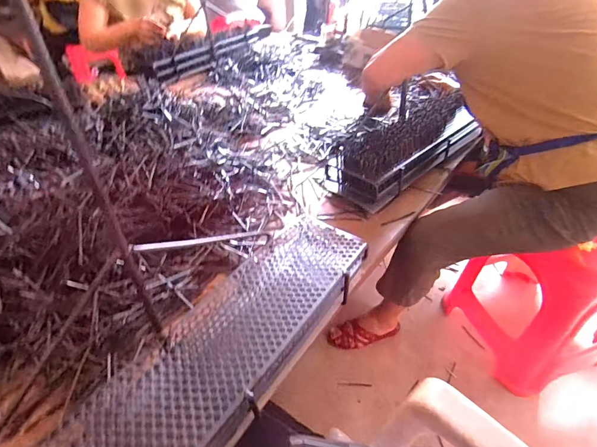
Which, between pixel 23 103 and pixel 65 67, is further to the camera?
pixel 65 67

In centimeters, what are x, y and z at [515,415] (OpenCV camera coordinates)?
(59.5, 52.7, 89.9)

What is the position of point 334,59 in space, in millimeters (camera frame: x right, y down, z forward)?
(166, -752, 1574)

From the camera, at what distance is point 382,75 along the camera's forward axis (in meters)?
0.835

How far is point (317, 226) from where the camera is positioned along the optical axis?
2.092 feet

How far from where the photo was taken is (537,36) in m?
0.642

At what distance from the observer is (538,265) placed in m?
0.855

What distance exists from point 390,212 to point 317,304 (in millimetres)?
373

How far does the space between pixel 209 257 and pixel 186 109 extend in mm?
555

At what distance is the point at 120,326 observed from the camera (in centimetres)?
56.4

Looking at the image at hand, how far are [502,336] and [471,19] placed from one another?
854 mm

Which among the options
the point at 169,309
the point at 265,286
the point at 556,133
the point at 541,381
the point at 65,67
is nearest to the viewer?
the point at 265,286

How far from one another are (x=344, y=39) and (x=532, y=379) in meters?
1.462

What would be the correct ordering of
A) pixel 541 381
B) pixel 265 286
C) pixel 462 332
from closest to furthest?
pixel 265 286
pixel 541 381
pixel 462 332

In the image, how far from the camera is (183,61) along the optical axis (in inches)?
56.20

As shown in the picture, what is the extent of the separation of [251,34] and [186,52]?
1.180 ft

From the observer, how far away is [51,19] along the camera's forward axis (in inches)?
75.43

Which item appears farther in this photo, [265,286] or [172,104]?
[172,104]

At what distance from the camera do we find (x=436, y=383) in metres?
0.415

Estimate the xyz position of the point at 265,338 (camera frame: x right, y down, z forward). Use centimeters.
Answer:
(-4.3, 15.3, 46.4)

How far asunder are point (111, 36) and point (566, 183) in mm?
1719

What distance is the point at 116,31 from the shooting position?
4.909 ft

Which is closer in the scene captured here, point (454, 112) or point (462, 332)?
point (454, 112)
